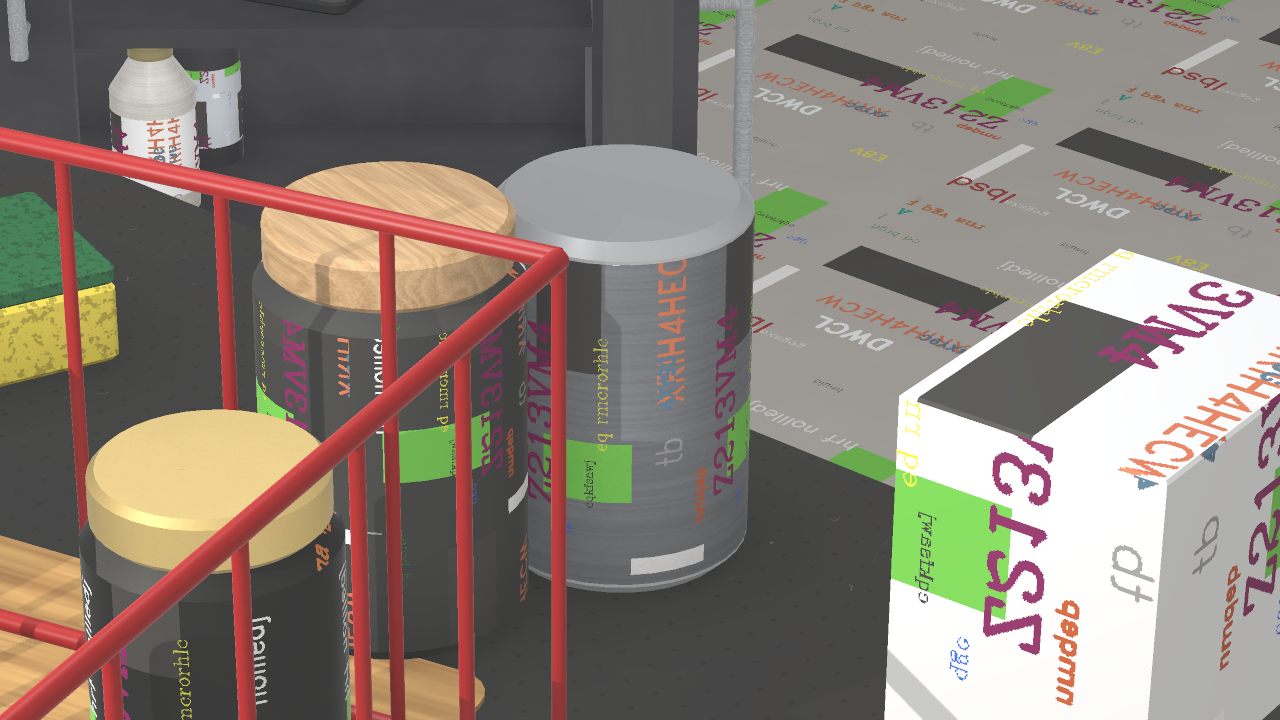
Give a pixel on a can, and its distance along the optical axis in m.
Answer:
[641, 362], 1.021 m

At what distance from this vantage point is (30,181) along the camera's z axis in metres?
1.307

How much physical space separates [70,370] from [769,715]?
0.208 m

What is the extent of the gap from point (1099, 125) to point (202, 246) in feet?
6.241

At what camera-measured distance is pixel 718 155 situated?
3020 millimetres

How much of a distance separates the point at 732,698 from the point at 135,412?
0.244 meters

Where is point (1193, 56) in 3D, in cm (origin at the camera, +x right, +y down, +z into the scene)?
(47.8, -26.2, 321.8)

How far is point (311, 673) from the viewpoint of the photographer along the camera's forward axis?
35.70 inches

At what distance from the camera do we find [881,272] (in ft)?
9.275

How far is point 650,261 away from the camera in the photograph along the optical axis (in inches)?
39.66

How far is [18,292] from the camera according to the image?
1.155 metres

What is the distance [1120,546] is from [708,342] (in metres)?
0.246

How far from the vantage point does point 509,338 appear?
99.3 centimetres

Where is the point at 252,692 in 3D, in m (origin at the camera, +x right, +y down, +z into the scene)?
(-0.083, 0.071, 0.796)

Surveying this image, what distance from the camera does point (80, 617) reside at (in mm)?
1040

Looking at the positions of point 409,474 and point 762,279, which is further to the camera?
point 762,279

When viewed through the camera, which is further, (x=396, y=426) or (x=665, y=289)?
(x=665, y=289)

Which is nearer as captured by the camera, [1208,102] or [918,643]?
[918,643]
